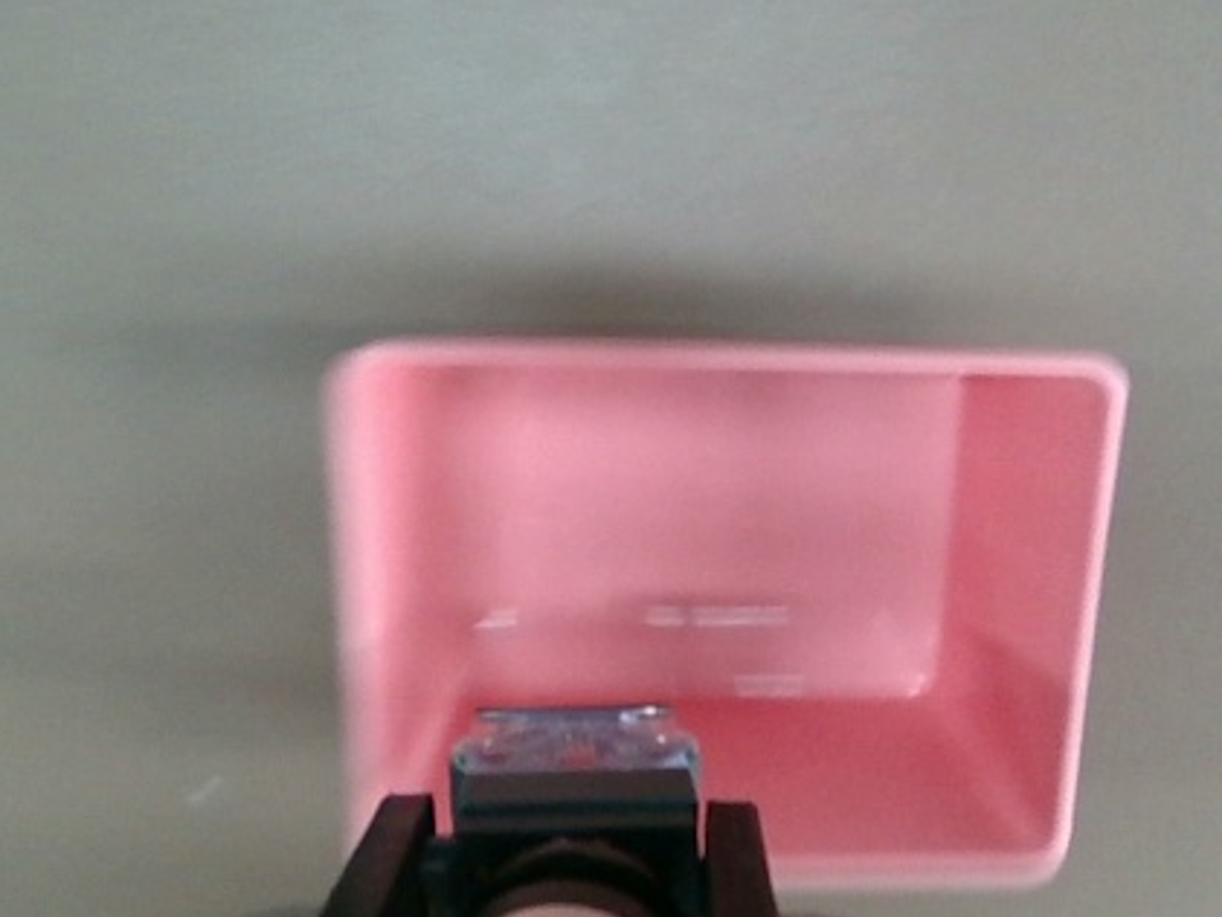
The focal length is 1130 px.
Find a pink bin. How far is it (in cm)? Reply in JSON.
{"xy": [831, 555], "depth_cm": 28.5}
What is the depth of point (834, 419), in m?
0.276
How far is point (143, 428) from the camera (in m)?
0.269
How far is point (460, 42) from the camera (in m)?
0.252
